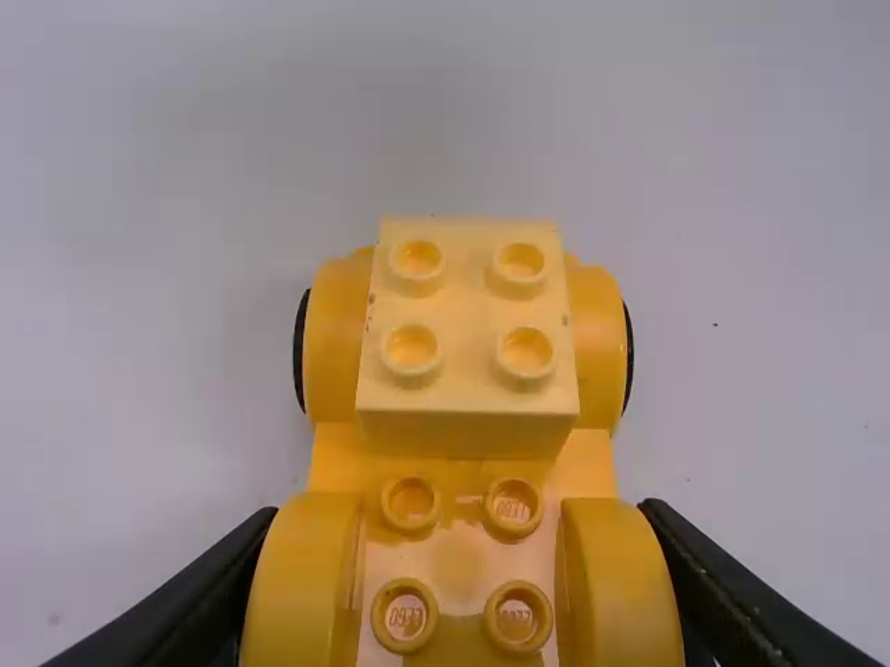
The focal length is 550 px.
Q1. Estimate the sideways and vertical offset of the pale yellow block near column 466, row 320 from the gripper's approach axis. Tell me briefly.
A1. Move 0.001 m to the right and 0.038 m up.

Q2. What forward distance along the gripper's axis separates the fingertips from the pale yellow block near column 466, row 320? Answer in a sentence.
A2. Along where the gripper points, the separation between its tips and the pale yellow block near column 466, row 320 is 0.006 m.

